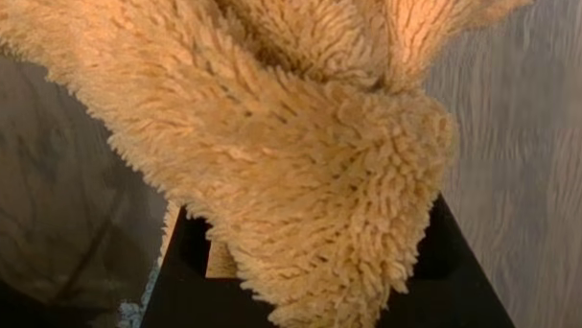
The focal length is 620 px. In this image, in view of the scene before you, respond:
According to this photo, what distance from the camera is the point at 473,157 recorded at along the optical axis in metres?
0.491

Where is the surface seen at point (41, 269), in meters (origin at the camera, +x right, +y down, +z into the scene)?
(-0.217, 0.091, 0.531)

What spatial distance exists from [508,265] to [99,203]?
34.8 centimetres

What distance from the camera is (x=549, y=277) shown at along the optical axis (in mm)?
559

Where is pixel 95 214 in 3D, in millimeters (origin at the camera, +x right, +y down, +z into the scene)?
(-162, 41, 505)

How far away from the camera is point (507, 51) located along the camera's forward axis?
17.61 inches

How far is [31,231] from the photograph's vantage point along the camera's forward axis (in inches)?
20.16

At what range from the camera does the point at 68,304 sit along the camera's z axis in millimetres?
550

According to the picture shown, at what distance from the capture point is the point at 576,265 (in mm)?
554

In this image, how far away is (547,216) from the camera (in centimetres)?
52.4

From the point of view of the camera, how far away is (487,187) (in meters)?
0.505

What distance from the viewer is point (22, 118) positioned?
18.10 inches

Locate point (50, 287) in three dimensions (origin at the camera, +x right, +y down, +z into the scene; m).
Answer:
(-0.212, 0.108, 0.541)
